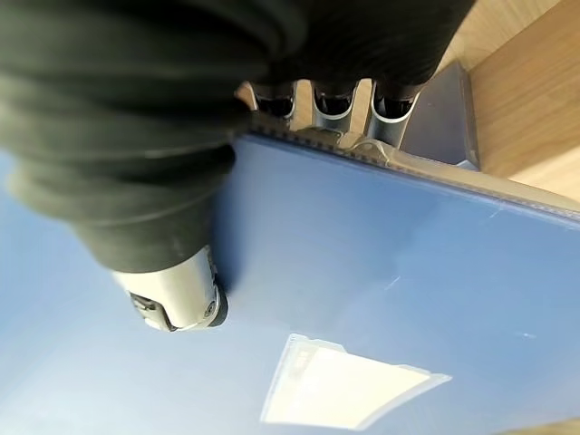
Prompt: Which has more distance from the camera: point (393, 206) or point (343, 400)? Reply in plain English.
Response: The farther one is point (343, 400).

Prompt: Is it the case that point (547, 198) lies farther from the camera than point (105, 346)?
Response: No

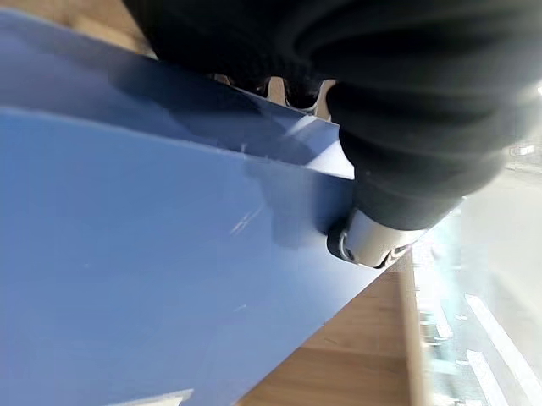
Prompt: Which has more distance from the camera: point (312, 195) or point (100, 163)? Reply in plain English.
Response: The farther one is point (312, 195).

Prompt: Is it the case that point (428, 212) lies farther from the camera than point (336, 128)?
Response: No

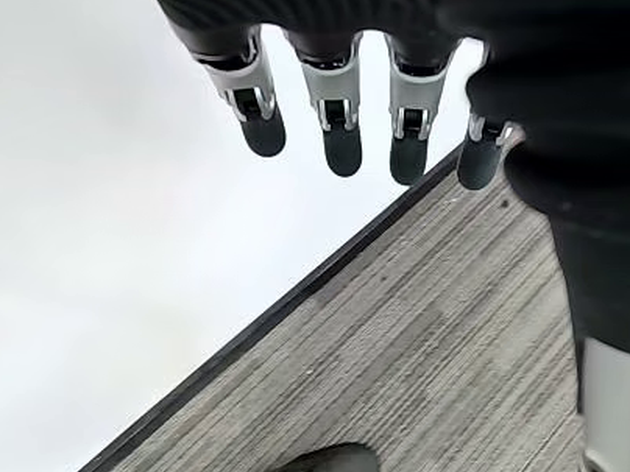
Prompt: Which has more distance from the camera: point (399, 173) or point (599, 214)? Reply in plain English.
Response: The farther one is point (399, 173).

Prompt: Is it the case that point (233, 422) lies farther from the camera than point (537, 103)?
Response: Yes

